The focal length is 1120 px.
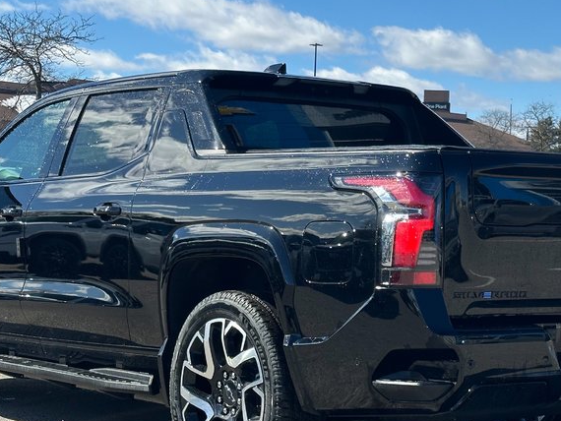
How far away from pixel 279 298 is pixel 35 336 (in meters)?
2.04

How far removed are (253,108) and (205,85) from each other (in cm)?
30

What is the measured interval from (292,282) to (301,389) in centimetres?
43

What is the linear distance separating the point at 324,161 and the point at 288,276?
499mm

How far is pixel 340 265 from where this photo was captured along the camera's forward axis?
4.37 m

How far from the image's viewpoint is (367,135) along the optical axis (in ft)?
20.7

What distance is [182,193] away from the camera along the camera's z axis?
525 centimetres

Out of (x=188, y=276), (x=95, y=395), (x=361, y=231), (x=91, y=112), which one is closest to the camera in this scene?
(x=361, y=231)

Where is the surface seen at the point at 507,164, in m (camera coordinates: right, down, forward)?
(0.90, -0.18, 4.44)

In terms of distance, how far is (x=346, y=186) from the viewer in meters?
4.44

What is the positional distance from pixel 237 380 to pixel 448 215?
1.26 m

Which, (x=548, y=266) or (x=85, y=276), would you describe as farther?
(x=85, y=276)

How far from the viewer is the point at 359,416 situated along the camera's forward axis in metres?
4.46

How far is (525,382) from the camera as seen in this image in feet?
14.2

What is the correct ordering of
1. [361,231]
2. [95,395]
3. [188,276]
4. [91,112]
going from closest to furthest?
[361,231]
[188,276]
[91,112]
[95,395]

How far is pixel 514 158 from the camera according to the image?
4468mm

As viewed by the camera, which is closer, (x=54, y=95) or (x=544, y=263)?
(x=544, y=263)

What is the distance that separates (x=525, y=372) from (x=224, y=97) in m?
2.20

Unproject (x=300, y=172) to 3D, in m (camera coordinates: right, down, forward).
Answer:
(0.08, -0.16, 4.69)

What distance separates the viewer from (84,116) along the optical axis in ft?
20.8

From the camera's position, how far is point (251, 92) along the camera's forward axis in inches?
229

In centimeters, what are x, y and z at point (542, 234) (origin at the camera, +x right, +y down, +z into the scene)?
(105, 10, 448)

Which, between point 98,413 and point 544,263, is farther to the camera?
point 98,413
